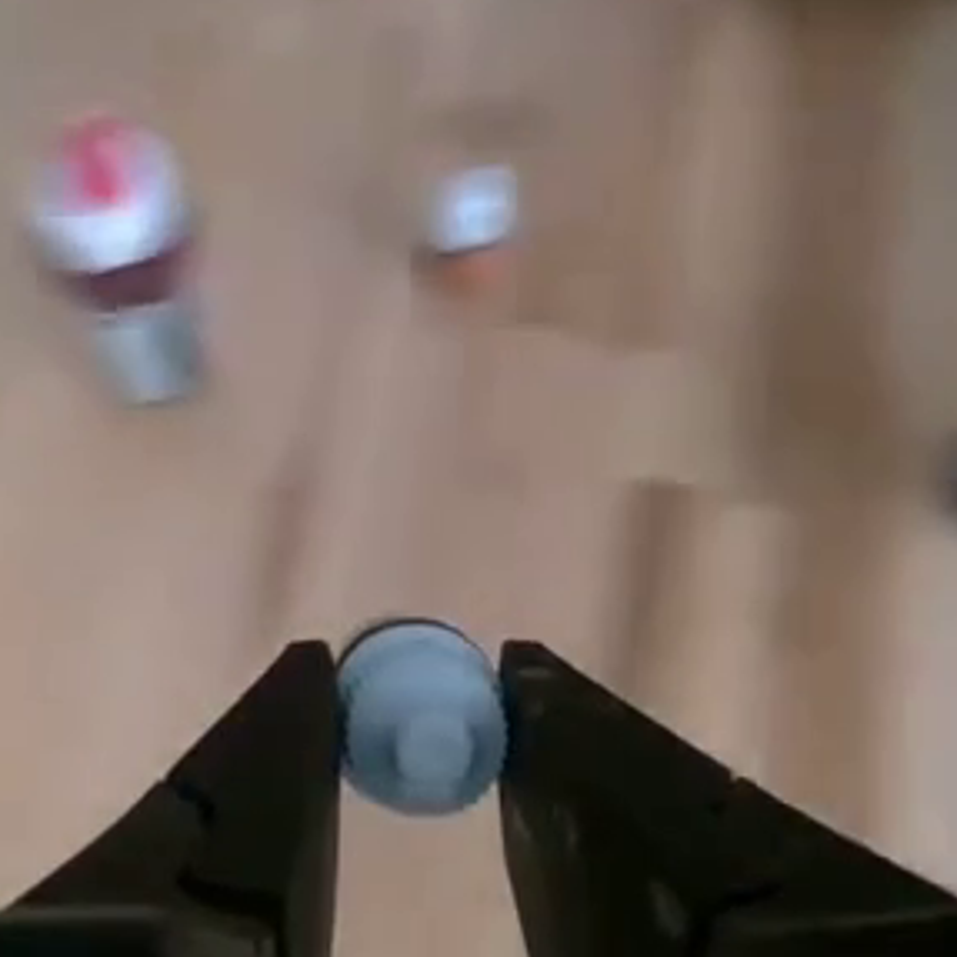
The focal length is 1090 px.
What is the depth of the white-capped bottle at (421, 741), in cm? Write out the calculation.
True size ≈ 1.9 cm
Endpoints: (421, 618), (421, 815)
Size in pixels = 815 - 618 = 197 px
Depth = focal length × true size / size in pixels = 1090 × 1.9 / 197 = 10.5 cm
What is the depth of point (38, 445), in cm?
32.0
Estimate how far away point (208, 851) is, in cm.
6.5
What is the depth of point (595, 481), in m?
0.33
